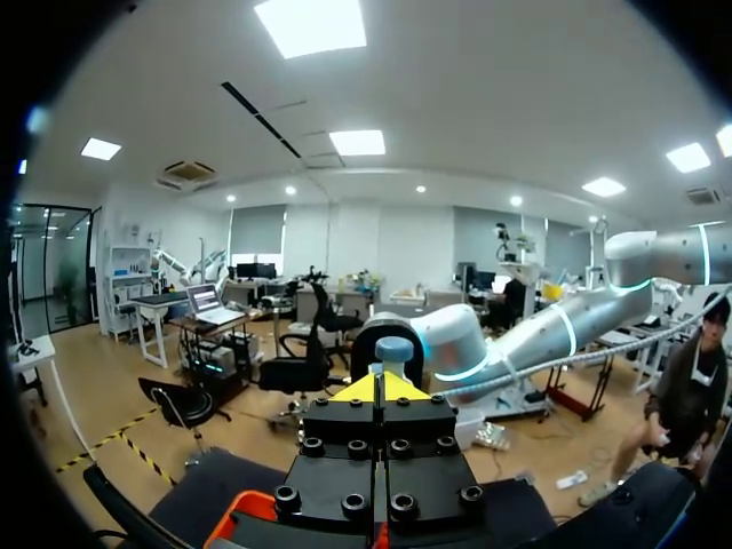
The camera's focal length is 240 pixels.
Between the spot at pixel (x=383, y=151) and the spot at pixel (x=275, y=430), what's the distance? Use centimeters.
309.9 centimeters
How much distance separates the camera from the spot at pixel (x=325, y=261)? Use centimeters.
494.2 centimeters
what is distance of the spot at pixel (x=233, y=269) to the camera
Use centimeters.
496.8 centimeters
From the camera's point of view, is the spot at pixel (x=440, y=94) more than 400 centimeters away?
no
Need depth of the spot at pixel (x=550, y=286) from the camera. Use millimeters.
3610 millimeters
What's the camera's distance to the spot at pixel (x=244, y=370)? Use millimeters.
2095 millimeters
